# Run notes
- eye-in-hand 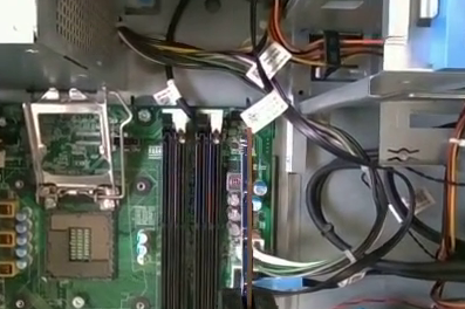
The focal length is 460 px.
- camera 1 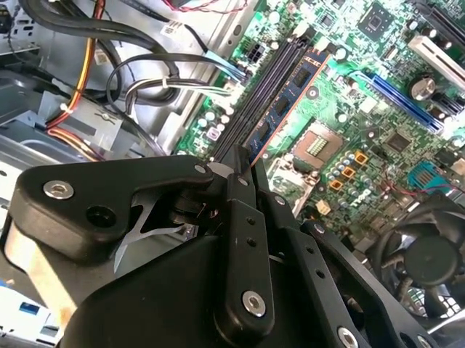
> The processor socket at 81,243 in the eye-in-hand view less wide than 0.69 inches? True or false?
False
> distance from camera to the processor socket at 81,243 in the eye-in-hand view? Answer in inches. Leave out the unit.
11.3
